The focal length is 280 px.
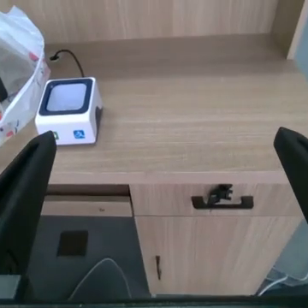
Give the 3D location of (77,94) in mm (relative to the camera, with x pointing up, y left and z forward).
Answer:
(102, 131, 471)

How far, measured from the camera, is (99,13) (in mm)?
685

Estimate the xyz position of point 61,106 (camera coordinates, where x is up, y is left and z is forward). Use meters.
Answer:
(0.079, 0.154, 0.456)

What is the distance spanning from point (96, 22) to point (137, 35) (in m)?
0.108

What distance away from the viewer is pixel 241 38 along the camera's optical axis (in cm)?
69.7

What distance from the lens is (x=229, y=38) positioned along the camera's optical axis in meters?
0.700

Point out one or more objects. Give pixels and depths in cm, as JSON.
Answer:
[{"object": "scanner", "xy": [70, 109], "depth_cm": 45.2}]

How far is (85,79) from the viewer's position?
491 mm

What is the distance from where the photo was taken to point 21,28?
524 mm

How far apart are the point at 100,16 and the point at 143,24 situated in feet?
0.356

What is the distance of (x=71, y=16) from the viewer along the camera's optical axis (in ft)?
2.264

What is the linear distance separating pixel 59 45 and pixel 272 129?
576 millimetres

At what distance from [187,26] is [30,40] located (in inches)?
14.95

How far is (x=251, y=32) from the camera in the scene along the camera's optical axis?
2.315 ft

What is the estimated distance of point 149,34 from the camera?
0.719 metres
